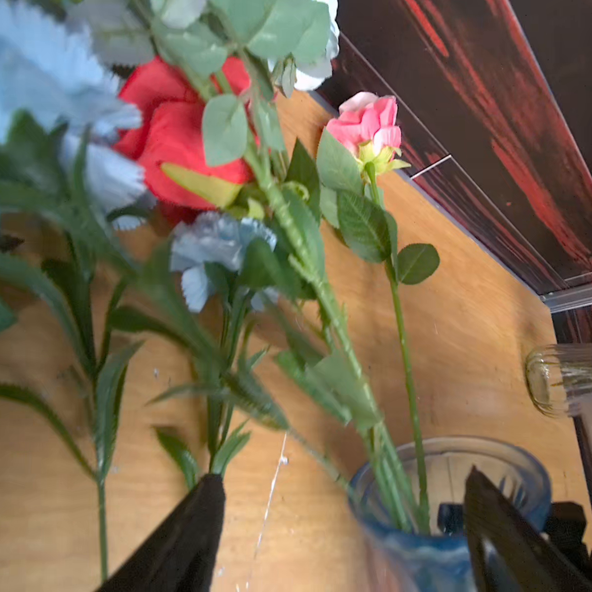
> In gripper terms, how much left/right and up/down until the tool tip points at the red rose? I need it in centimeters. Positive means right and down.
-6.5, -8.3
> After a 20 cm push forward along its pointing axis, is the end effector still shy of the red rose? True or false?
False
